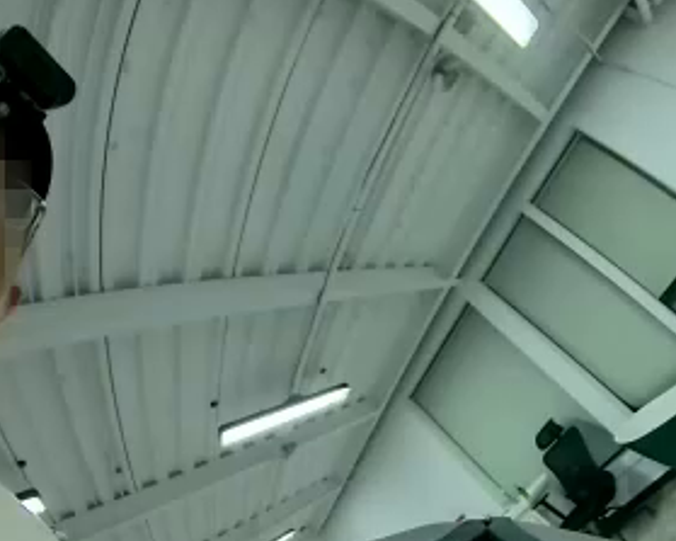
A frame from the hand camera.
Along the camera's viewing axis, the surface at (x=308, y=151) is 83.2 in out.
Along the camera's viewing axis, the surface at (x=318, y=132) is 81.3 in out.
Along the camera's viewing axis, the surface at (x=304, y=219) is 93.4 in out.
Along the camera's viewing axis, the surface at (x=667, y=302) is 81.8 in out.
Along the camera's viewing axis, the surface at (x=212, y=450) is 121.9 in out.
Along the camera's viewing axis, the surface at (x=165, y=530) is 130.9 in out.
